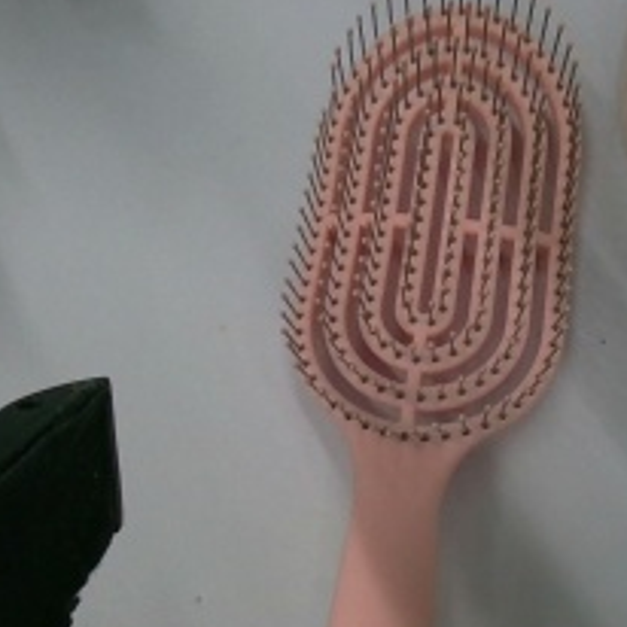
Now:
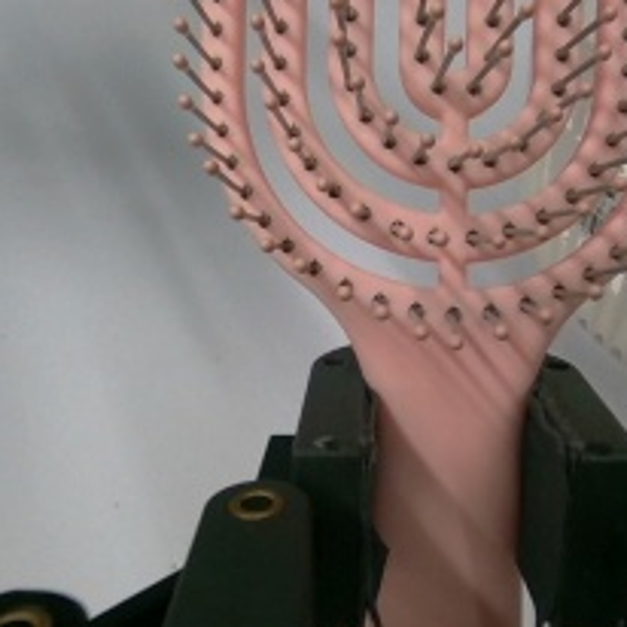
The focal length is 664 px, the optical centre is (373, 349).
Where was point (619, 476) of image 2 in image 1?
on the gripper
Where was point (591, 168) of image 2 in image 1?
moved
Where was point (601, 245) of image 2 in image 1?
moved
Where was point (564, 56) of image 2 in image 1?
moved
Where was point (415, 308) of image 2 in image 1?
moved
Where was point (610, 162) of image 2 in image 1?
moved
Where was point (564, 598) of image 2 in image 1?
on the gripper
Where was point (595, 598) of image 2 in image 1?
on the gripper
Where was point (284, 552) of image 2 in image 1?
on the gripper
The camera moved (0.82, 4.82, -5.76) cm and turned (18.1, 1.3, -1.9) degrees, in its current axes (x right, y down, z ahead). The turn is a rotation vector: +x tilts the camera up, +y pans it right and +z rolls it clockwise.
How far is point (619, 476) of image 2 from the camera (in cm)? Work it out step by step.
Same point in image 1: it moves with the camera, so can't triangulate
Estimated depth ~ 6.9 cm
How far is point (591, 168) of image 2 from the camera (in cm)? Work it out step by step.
Same point in image 1: it moved, so can't triangulate
Estimated depth ~ 7.2 cm
